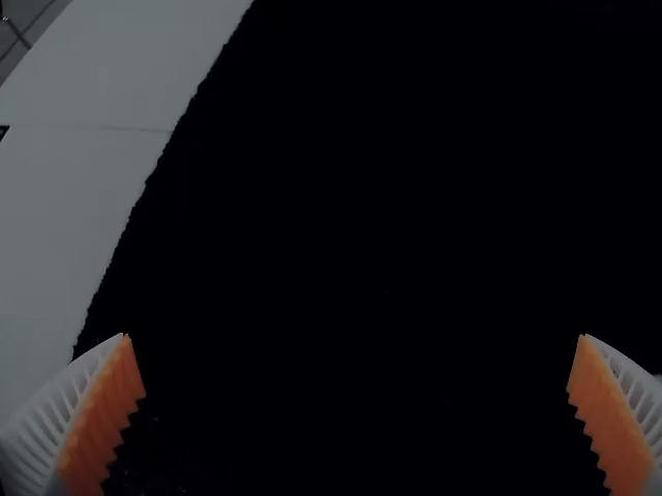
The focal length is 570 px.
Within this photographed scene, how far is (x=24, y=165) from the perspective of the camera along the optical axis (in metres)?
0.307

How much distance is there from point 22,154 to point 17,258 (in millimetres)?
89

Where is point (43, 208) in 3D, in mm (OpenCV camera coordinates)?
(-188, -30, 287)

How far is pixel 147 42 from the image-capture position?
1.216ft

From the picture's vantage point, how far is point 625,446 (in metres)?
0.093

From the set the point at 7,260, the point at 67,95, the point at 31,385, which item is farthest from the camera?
the point at 67,95

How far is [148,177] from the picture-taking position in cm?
28.0

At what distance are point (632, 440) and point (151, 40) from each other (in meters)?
0.402

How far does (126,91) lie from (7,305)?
6.63 inches

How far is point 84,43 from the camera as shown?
37.6cm

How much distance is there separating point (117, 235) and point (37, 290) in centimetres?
5.6

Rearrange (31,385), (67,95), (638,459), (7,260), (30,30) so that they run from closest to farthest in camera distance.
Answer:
(638,459) < (31,385) < (7,260) < (67,95) < (30,30)

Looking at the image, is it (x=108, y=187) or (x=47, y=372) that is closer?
(x=47, y=372)

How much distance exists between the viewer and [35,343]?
0.791 feet

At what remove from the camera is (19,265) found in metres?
0.266

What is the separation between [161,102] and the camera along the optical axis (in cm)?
33.3

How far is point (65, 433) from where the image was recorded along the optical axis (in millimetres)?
88

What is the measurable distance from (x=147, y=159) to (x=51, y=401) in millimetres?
239

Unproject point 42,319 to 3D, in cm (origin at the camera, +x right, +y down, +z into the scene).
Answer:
(-16.4, 3.2, 24.9)

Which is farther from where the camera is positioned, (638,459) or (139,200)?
(139,200)

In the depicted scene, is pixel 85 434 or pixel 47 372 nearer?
pixel 85 434

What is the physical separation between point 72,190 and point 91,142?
1.55 inches

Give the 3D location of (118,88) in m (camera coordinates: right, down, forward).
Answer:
(-0.167, -0.117, 0.343)
